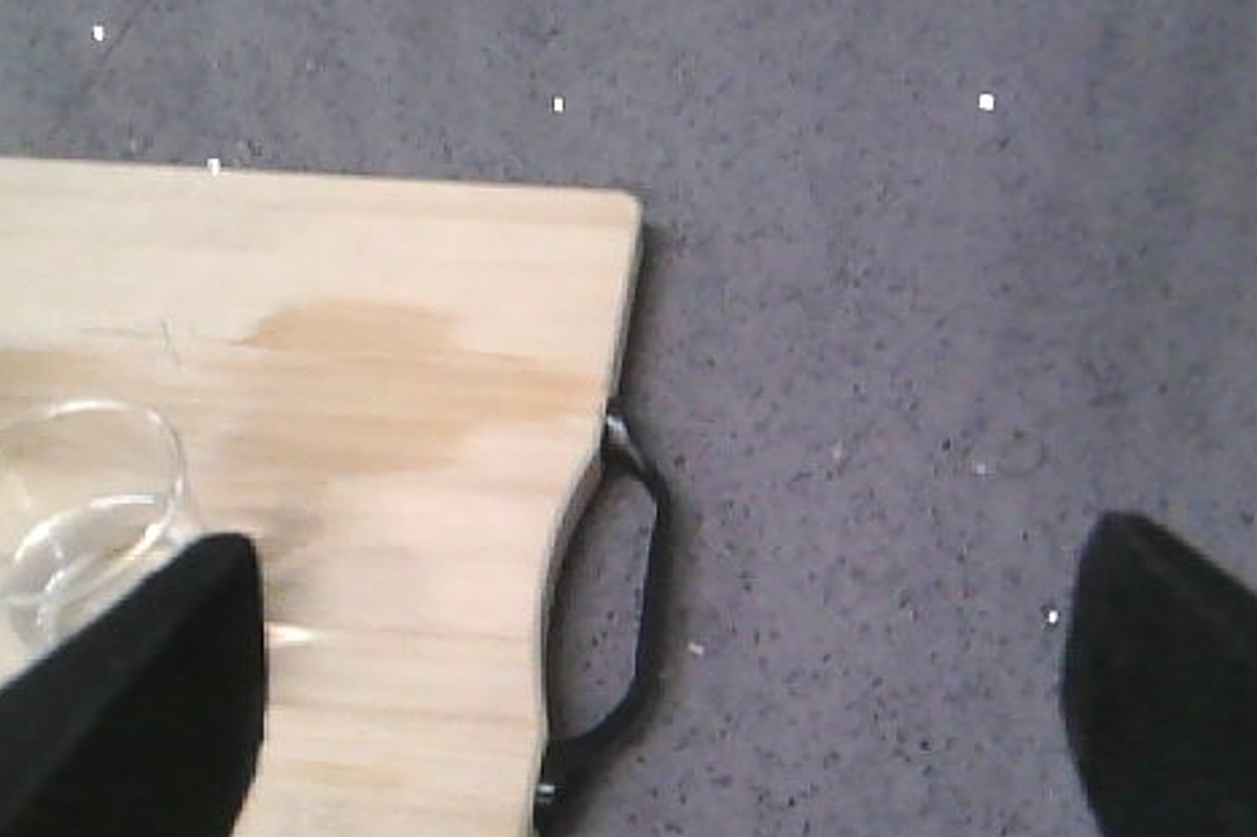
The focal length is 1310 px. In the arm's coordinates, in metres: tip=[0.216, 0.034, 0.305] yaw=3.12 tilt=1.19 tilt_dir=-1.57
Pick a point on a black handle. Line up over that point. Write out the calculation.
Black handle: at (569, 760)
Going straight down, the gripper lands: below the picture
Offset right in the picture ≈ -0.037 m
Offset up in the picture ≈ 0.077 m
Picture right, in the arm's axes = (cos(yaw), sin(yaw)) = (cos(3.12), sin(3.12)) = (-1.000, 0.022)
Picture up, in the arm's axes = (-sin(yaw), cos(yaw)) = (-0.022, -1.000)
Move = offset right × picture right + offset up × picture up = -0.037 × (-1.000, 0.022) + 0.077 × (-0.022, -1.000) = (0.035, -0.078) m
Goal = tip + move = (0.216, 0.034) + (0.035, -0.078) = (0.251, -0.044) m
Length of the move = √(0.035² + (-0.078)²) = 0.085 m
Lined up before the move (within 0.02 m)? 0.085 ≥ 0.02, so no
